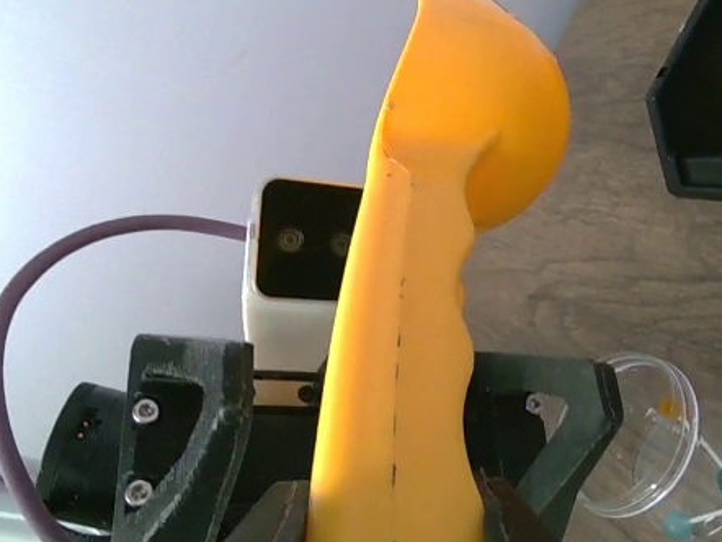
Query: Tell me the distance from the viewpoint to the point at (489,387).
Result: 198 mm
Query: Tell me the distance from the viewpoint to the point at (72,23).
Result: 667 mm
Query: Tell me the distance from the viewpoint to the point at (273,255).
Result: 214 mm
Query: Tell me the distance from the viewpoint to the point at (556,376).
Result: 159 mm
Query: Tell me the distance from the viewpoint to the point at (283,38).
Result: 722 mm
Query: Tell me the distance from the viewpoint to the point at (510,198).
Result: 149 mm
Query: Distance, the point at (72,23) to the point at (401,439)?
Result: 709 mm
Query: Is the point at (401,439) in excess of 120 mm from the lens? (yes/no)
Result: no
